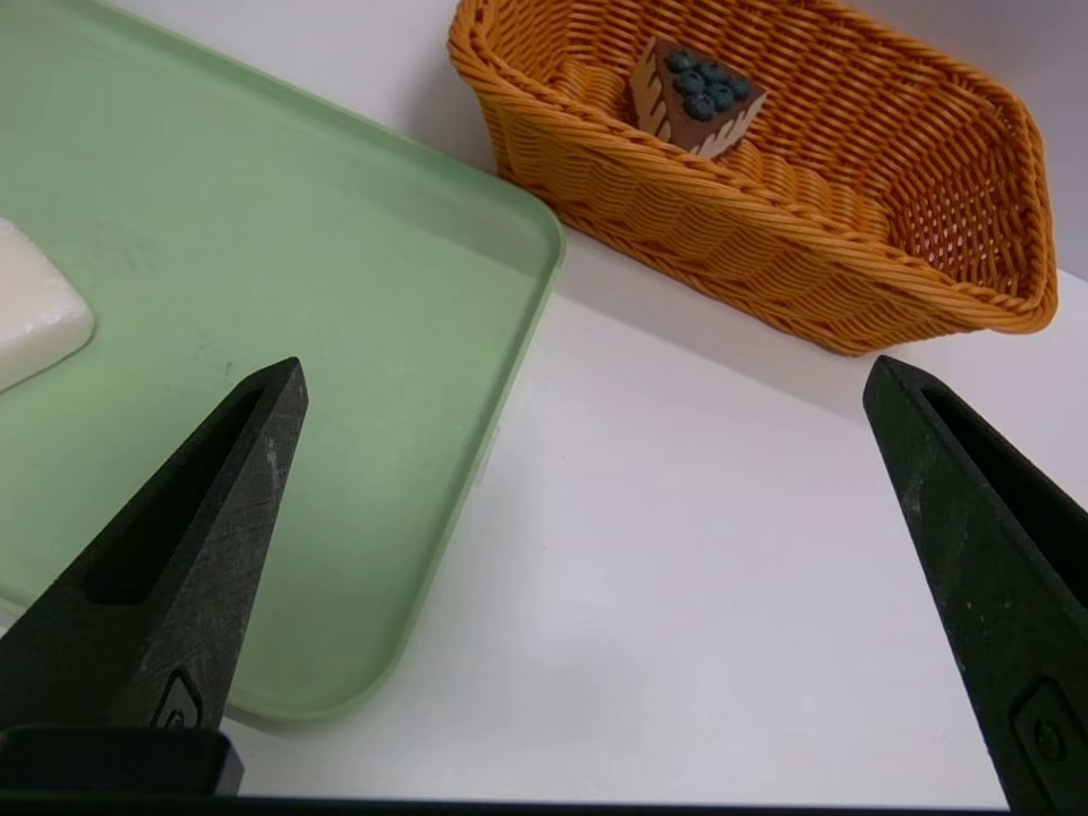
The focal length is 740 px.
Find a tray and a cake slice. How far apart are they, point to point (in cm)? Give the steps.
Tray: pixel (264, 236), depth ≈ 33.2 cm
Cake slice: pixel (697, 100), depth ≈ 36.4 cm
Offset across the image ≈ 21.7 cm
Depth offset = 36.4 - 33.2 = 3.2 cm
Total distance = √(offset across the image² + depth offset²) = √(21.7² + 3.2²) = 21.9 cm
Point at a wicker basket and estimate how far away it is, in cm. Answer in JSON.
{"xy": [853, 251], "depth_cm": 30.3}
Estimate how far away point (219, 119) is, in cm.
35.9
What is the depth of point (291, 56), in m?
0.398
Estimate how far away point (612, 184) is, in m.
0.333
